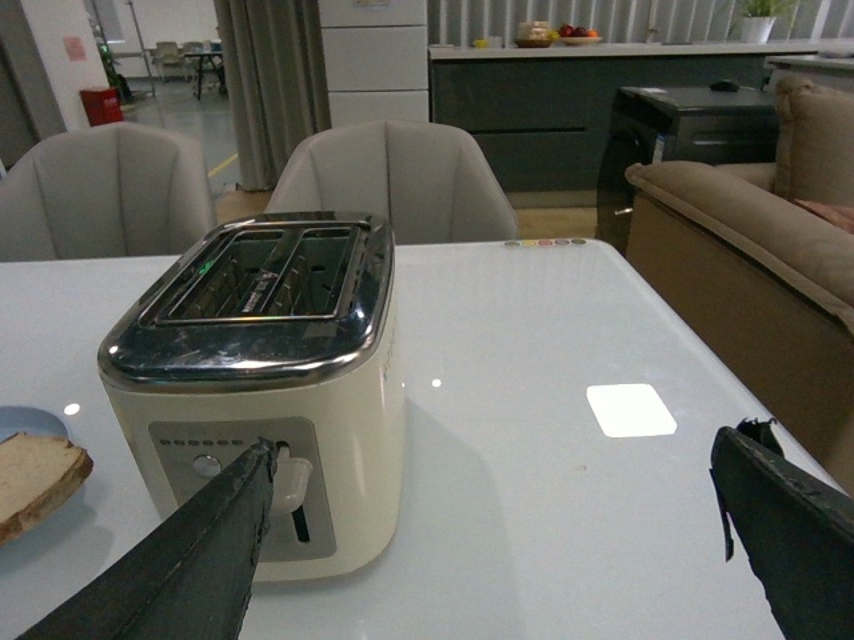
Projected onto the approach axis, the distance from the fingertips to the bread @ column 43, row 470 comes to 0.208 metres.
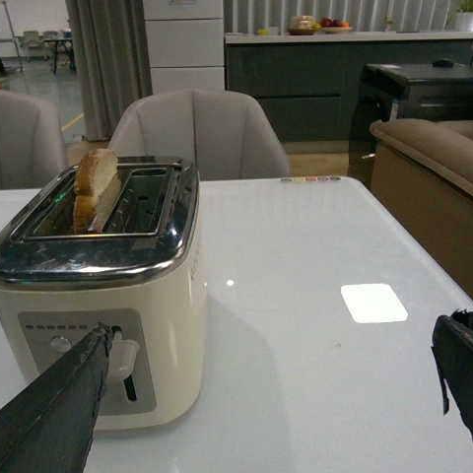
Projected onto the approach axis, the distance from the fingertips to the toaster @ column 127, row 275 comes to 0.136 metres.
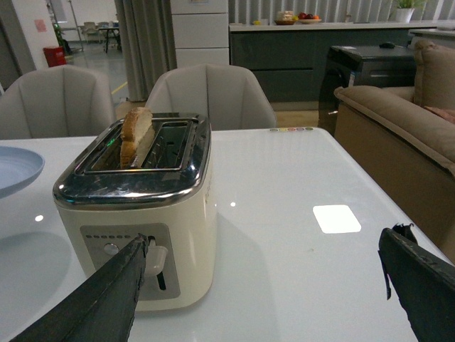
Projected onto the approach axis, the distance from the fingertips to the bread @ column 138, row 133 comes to 0.248 metres.
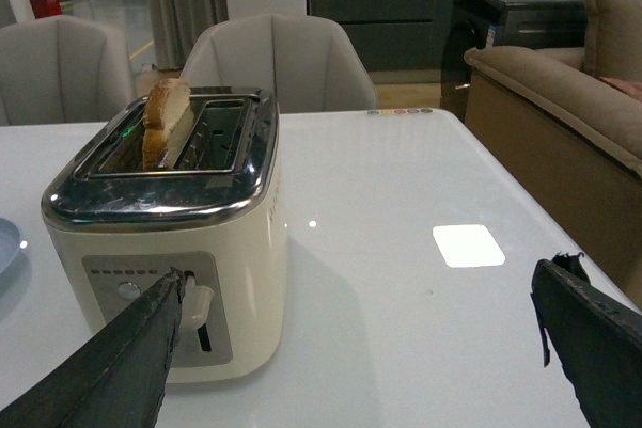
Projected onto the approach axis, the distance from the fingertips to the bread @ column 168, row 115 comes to 0.249 metres.
